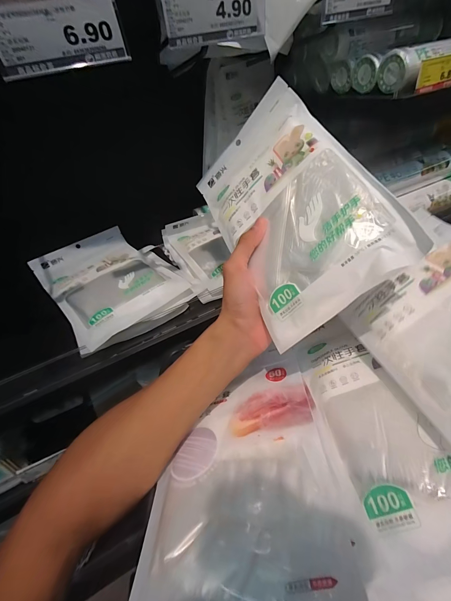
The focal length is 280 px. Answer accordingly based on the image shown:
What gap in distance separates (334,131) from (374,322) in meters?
0.461

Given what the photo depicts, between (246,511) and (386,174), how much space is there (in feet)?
1.883

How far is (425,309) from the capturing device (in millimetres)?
269

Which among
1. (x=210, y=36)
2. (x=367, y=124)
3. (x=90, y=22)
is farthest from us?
(x=367, y=124)

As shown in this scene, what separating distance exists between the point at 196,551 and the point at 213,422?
10.8 cm

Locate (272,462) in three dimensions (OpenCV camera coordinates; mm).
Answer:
(43, 145, 264)

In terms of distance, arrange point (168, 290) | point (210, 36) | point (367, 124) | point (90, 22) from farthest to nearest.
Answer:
point (367, 124), point (168, 290), point (210, 36), point (90, 22)

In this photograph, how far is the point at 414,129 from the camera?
587 millimetres

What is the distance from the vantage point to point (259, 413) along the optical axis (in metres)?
0.309

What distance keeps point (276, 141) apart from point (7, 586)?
45.1cm

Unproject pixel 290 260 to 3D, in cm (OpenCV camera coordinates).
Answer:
(6.3, -3.9, 26.9)

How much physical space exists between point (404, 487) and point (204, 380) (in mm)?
185

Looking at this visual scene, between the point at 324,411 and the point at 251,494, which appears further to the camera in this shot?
the point at 324,411

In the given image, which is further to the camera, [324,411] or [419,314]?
[324,411]

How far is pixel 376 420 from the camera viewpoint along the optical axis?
10.46 inches

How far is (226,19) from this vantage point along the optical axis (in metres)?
0.250

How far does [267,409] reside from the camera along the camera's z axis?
0.310 metres

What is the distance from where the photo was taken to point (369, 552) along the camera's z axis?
200mm

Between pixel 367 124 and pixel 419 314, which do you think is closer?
pixel 419 314

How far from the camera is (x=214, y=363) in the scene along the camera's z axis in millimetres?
295

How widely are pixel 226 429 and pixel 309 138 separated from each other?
1.023 feet

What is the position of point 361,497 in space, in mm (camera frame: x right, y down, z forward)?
(108, 155, 230)

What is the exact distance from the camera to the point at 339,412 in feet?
0.950
